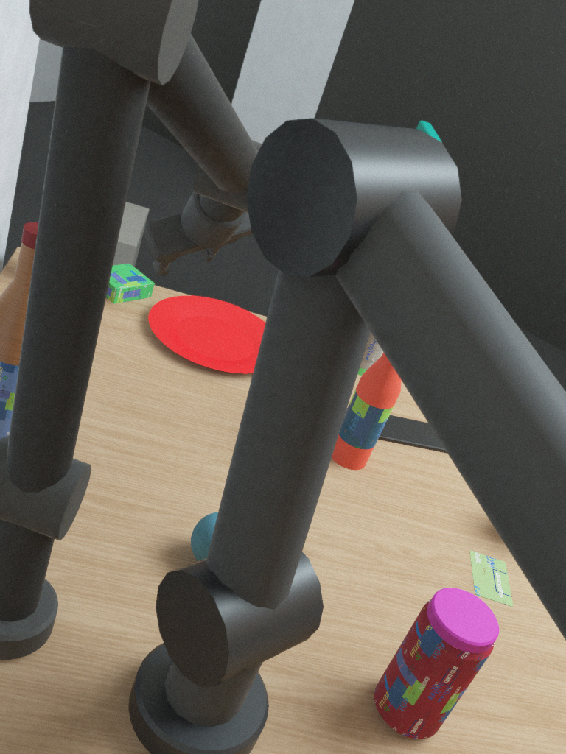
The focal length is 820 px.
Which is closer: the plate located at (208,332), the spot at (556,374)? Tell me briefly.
The plate located at (208,332) is closer.
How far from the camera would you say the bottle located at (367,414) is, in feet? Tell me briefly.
Approximately 3.8 ft.
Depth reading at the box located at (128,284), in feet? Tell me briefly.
Around 4.6 ft.
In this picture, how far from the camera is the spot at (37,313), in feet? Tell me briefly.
Roughly 1.9 ft from the viewpoint.
